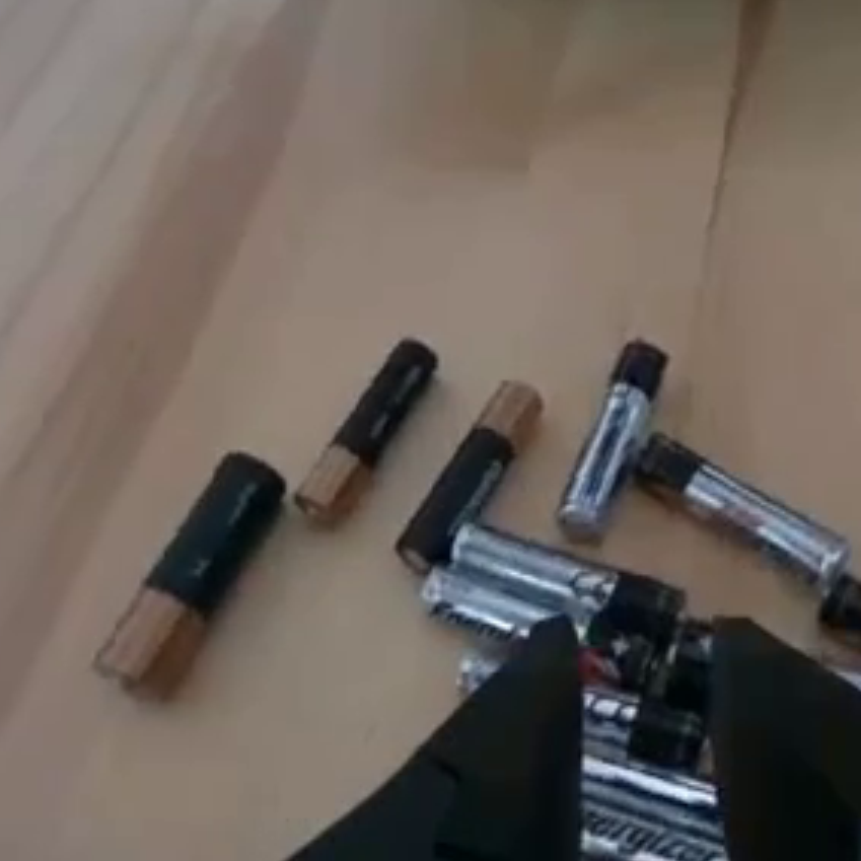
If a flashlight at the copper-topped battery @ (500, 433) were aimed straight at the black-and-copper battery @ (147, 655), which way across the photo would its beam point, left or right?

left

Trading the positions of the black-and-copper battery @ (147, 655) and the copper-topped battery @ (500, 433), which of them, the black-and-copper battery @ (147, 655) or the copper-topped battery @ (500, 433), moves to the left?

the copper-topped battery

